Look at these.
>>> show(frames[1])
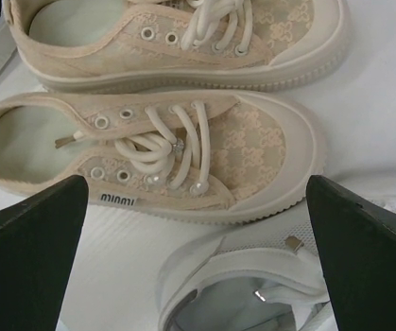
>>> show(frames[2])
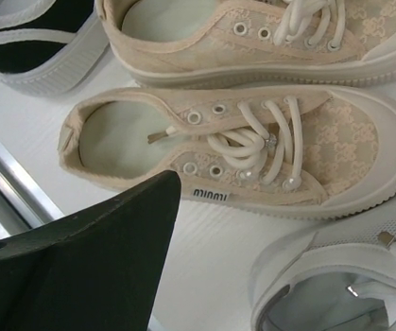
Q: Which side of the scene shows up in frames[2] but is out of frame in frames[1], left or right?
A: left
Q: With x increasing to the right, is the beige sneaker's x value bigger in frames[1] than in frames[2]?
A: no
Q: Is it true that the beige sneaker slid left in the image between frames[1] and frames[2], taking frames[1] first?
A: no
